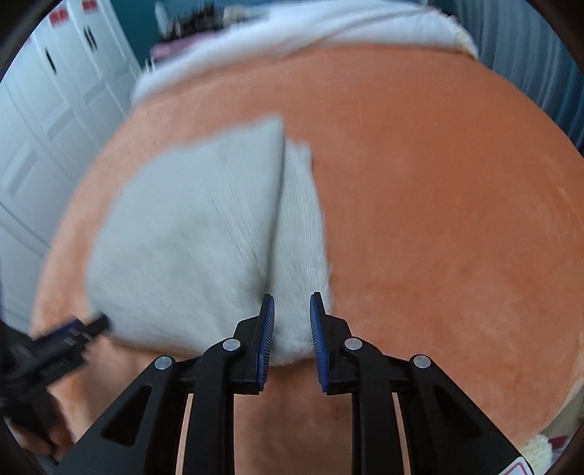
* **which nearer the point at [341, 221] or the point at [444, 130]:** the point at [341, 221]
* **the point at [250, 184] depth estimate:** 17.8 cm
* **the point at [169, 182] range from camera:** 20.2 cm
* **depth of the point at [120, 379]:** 16.4 cm
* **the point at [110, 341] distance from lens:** 18.8 cm
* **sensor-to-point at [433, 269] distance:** 17.6 cm
